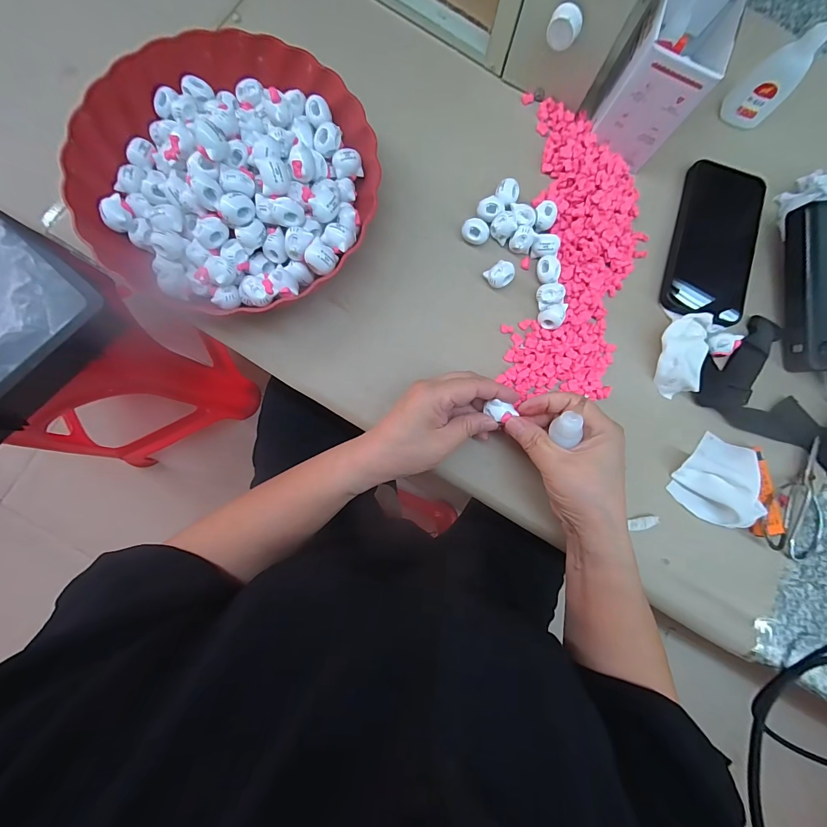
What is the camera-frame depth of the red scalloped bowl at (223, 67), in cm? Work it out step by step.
Edges: (61, 160), (380, 162)
Physical span parallel to the image plane ≈ 27.6 cm
Span in the image = √((380 - 61)² + (162 - 160)²) = 319 px
Focal length ≈ 360 px
Depth = focal length × physical span / span in the image = 360 × 27.6 / 319 = 31.1 cm
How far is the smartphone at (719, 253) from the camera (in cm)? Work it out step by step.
Edges: (719, 163), (685, 315)
Physical span parallel to the image plane ≈ 15.3 cm
Span in the image = √((719 - 685)² + (315 - 163)²) = 156 px
Depth = focal length × physical span / span in the image = 360 × 15.3 / 156 = 35.3 cm
